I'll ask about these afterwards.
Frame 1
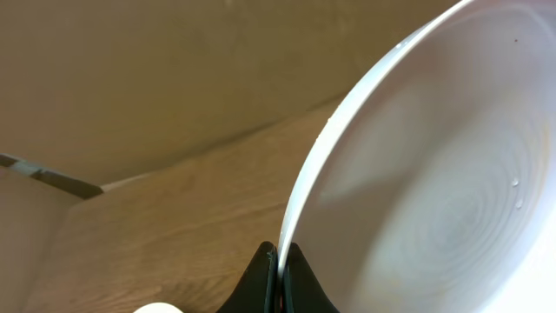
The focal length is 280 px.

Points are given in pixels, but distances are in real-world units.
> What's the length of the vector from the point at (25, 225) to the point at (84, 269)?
264 millimeters
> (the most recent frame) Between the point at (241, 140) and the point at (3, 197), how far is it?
640 millimeters
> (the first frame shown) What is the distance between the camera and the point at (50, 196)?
778 millimeters
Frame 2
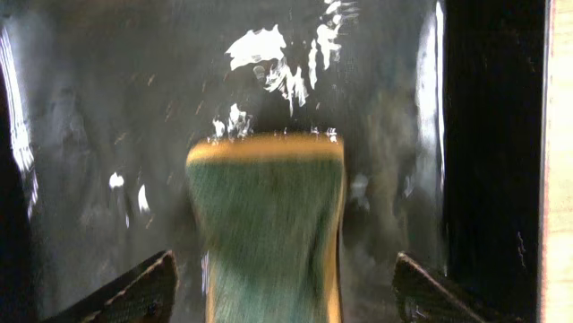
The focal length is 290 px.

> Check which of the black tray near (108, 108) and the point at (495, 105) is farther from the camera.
the black tray near (108, 108)
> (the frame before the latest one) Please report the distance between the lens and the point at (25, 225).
714 millimeters
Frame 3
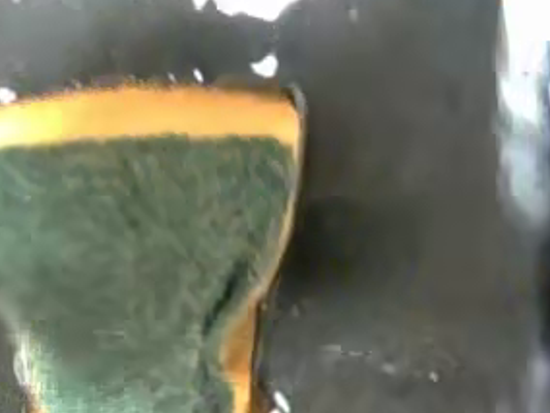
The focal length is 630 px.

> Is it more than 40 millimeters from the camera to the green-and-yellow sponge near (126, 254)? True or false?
true
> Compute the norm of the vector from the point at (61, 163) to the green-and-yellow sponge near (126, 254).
15 millimeters
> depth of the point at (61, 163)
82 millimeters
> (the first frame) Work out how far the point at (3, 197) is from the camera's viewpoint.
691 millimeters
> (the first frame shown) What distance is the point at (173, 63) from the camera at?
396 millimeters
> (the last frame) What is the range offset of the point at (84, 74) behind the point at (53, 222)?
23 millimeters
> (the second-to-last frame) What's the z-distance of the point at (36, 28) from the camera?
113 millimeters
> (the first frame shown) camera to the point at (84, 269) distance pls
601 millimeters
